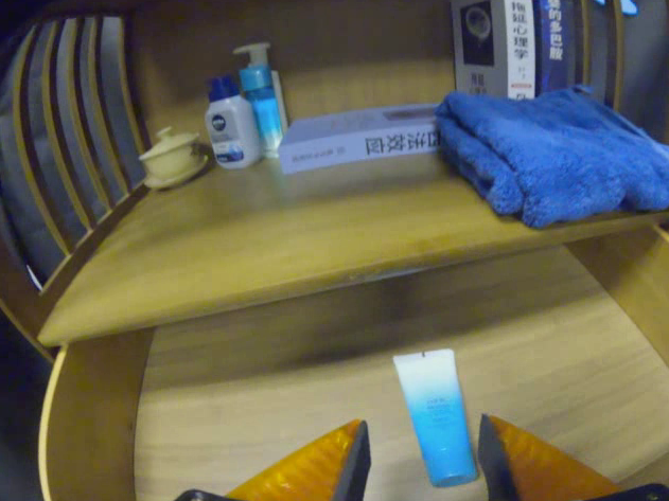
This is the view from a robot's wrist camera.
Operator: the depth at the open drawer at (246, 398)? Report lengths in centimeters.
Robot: I'd say 25.1cm.
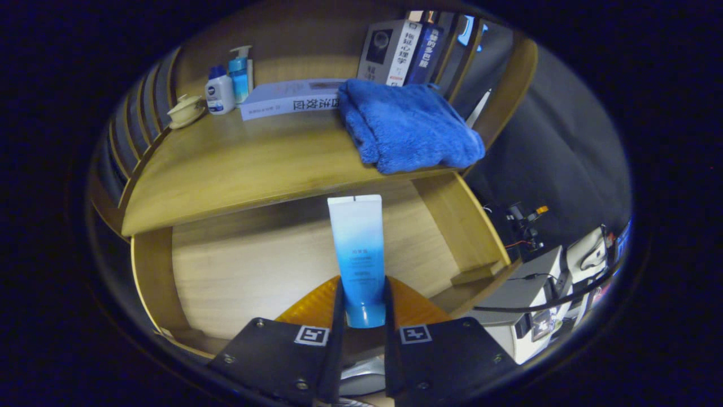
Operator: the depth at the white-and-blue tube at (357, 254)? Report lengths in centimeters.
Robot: I'd say 12.7cm.
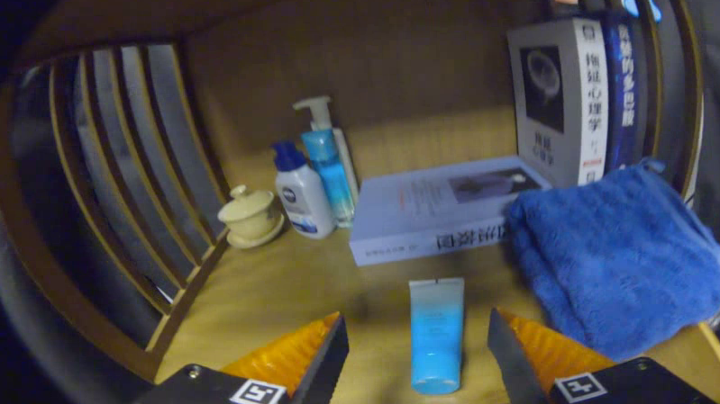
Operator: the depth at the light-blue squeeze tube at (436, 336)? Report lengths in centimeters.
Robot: I'd say 16.3cm.
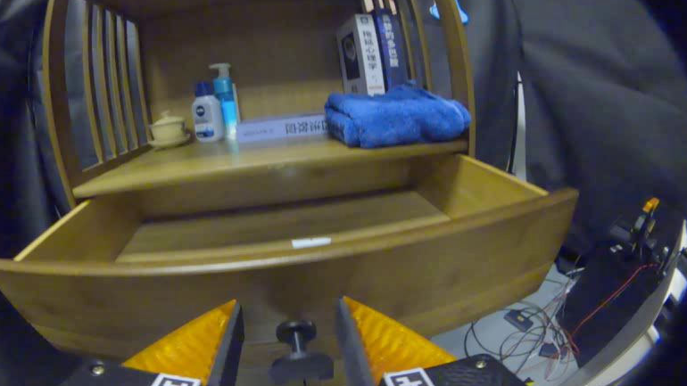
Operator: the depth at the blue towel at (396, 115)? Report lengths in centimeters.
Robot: I'd say 32.2cm.
